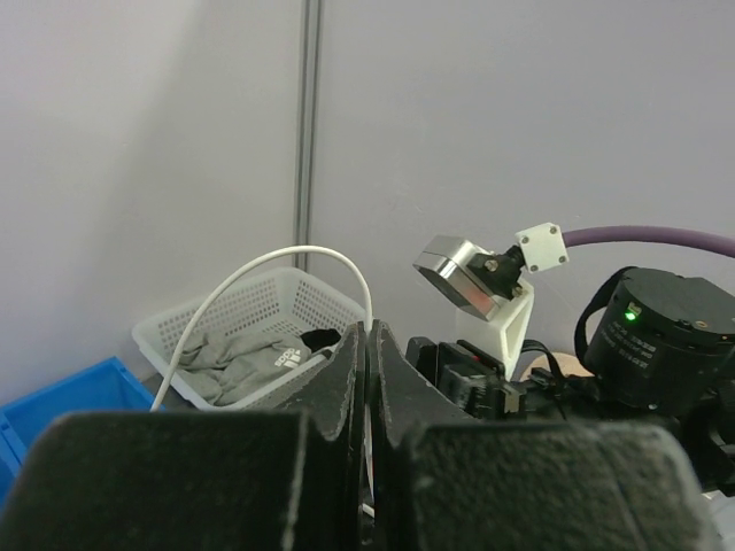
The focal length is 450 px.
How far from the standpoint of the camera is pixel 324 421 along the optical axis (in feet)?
0.232

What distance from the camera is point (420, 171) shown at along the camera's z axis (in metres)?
0.798

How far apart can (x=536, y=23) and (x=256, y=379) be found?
0.656 meters

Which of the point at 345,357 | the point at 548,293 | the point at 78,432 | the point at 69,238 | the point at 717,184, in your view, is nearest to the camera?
the point at 78,432

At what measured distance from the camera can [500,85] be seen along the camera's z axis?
2.204ft

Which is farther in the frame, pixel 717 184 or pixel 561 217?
pixel 561 217

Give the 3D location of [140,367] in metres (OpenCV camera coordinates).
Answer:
(-0.409, 0.159, 0.782)

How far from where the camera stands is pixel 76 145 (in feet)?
1.871

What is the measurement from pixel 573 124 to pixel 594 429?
2.289ft

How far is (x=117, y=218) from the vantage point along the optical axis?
652 millimetres

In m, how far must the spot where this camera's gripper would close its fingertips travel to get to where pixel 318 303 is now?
0.766

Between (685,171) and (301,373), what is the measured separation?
1.964 ft

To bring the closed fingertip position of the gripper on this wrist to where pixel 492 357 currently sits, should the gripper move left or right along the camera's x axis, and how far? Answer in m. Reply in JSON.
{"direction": "right", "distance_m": 0.065}

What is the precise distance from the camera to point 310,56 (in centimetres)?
81.5

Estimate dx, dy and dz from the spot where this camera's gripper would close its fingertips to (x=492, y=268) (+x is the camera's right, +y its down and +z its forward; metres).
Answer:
(0.060, -0.023, 0.072)

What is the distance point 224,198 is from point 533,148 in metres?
0.524

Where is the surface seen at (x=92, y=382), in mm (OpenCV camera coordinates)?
(-401, 151, 634)

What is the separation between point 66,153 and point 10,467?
0.377m

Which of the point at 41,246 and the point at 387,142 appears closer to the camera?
the point at 41,246

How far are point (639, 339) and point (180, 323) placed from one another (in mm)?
746

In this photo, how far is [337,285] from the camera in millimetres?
1018

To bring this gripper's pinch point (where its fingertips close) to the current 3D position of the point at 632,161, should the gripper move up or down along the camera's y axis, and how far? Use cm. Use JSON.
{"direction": "up", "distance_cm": 17.8}

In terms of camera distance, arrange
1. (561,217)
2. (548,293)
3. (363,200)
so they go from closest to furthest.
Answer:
(561,217)
(548,293)
(363,200)

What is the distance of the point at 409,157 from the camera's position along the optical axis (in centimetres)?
80.0

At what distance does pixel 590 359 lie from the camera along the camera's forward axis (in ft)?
0.814

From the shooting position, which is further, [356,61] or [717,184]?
[356,61]

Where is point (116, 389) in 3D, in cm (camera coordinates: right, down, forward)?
(-38.1, 16.6, 65.9)
